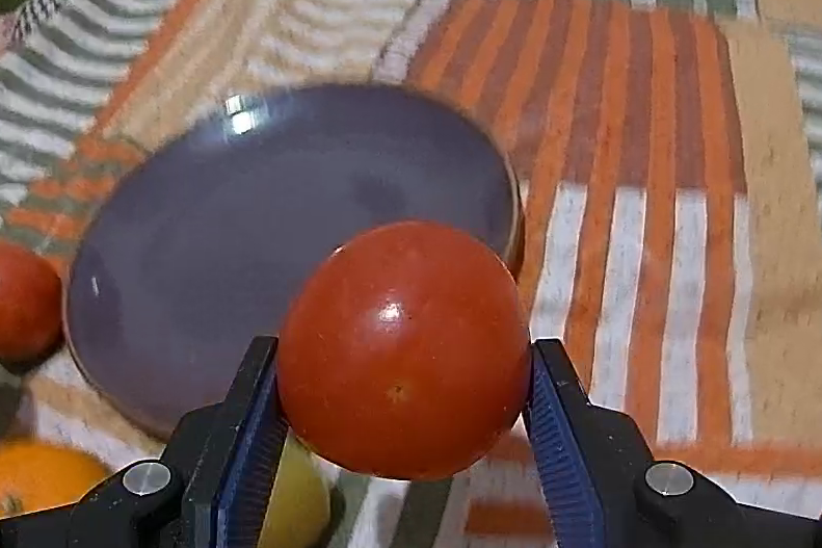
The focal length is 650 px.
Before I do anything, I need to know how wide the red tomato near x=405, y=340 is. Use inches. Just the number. 1.6
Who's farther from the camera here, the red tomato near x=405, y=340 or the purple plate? purple plate
